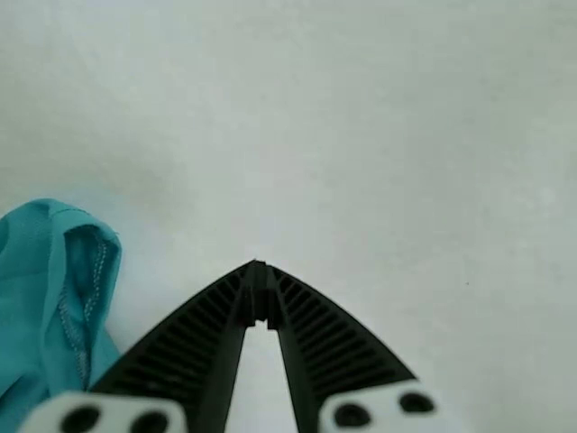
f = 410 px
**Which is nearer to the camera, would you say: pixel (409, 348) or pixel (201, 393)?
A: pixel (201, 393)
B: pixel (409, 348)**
A: pixel (201, 393)

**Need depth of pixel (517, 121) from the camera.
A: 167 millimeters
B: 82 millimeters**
A: 167 millimeters

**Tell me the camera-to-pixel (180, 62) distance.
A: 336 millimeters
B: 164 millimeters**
B: 164 millimeters

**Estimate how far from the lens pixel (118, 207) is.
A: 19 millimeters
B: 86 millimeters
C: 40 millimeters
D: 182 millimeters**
D: 182 millimeters

